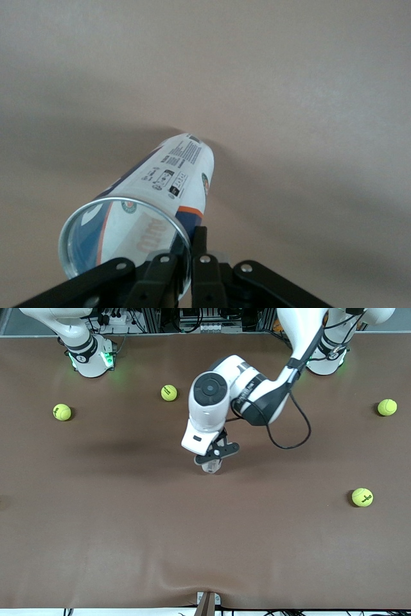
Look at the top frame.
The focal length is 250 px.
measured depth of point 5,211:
15.0 inches
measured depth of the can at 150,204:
5.3 inches
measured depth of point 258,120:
13.9 inches
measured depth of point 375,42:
12.9 inches
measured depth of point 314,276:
16.4 inches
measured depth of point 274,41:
12.9 inches
